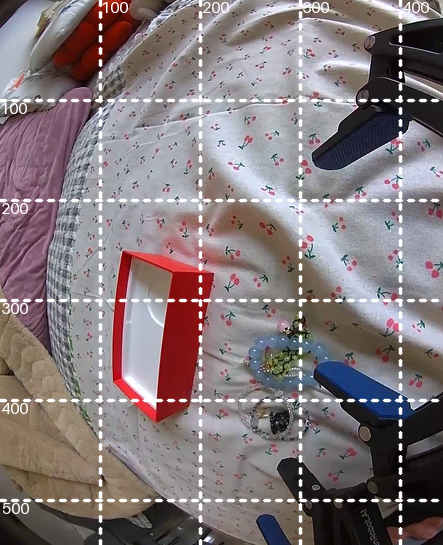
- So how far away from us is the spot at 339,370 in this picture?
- 91 mm
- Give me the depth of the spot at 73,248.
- 386 mm
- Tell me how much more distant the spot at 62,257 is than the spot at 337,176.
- 239 mm
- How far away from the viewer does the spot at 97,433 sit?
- 404 mm
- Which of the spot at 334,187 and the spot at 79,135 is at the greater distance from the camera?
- the spot at 79,135
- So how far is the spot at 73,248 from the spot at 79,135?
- 352 mm
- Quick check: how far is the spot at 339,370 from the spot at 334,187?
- 147 mm
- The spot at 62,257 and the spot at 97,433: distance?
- 426 mm
